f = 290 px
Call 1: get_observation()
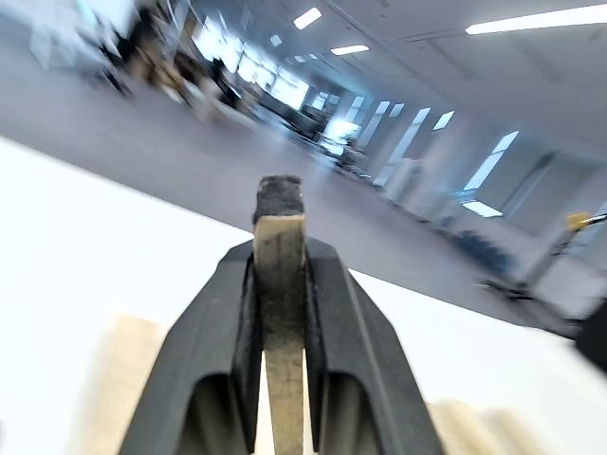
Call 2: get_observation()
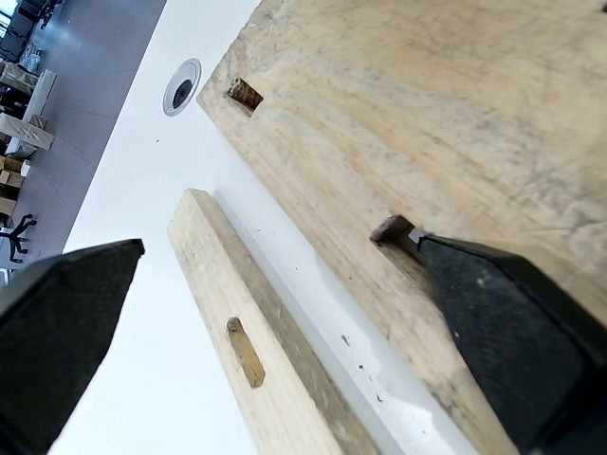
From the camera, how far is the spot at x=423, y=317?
~8.8 centimetres
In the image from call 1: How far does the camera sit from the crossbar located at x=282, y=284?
~7.5 centimetres
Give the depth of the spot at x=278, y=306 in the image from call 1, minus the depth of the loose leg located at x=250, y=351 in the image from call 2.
-5.8 centimetres
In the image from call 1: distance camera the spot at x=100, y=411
~17.5 centimetres
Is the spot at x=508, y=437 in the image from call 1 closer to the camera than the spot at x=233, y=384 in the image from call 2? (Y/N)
N
